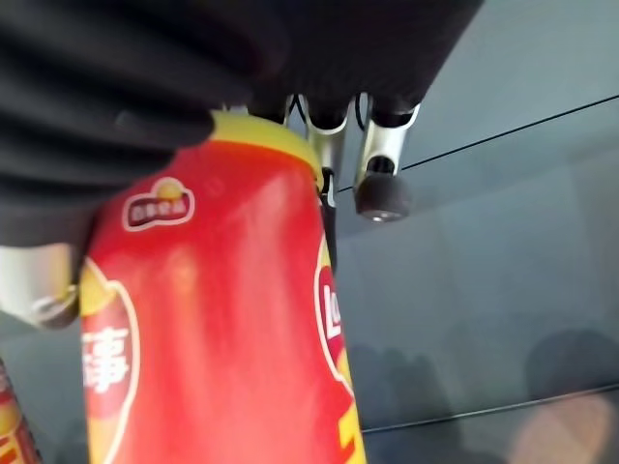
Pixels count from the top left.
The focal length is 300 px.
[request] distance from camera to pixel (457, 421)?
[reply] approx. 12.2 in
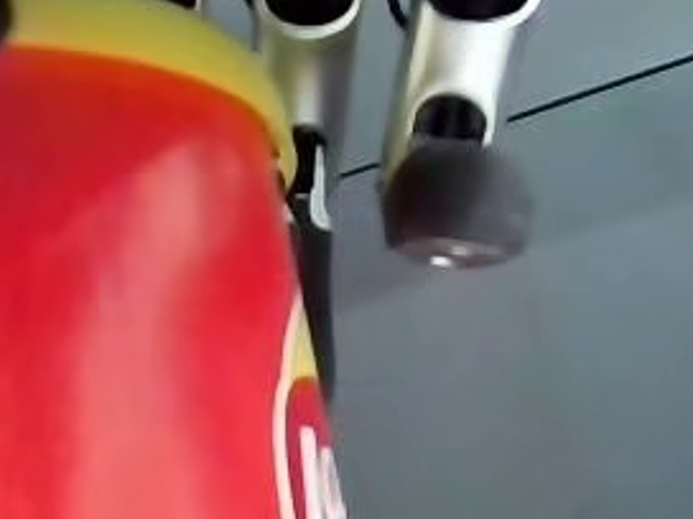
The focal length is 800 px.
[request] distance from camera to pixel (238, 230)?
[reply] approx. 3.0 in
